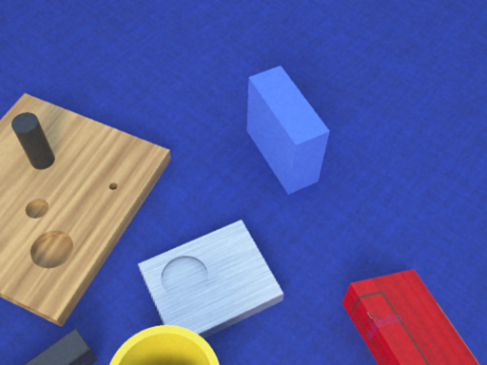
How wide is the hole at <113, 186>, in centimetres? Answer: 0.6
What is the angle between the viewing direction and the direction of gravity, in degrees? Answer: 33
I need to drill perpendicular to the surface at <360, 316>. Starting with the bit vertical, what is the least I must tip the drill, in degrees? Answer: 90
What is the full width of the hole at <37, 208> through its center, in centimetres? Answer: 1.4
